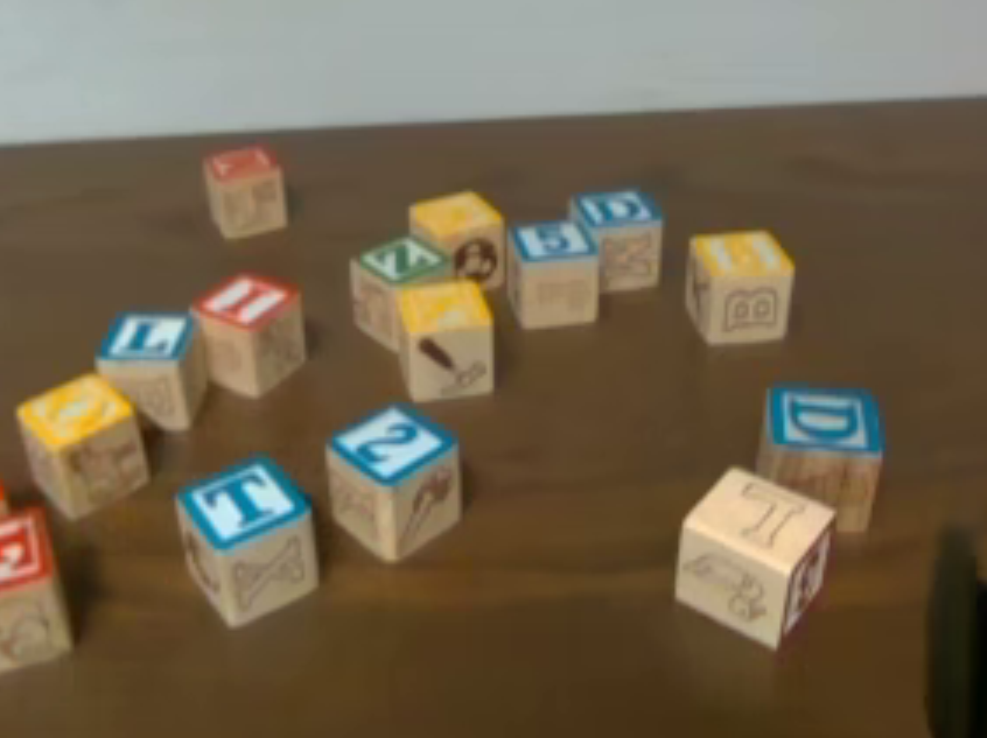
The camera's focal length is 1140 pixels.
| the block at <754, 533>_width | 1.5 inches |
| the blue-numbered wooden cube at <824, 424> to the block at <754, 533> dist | 2.1 inches |
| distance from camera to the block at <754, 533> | 11.7 inches |
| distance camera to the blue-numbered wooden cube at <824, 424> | 13.1 inches |
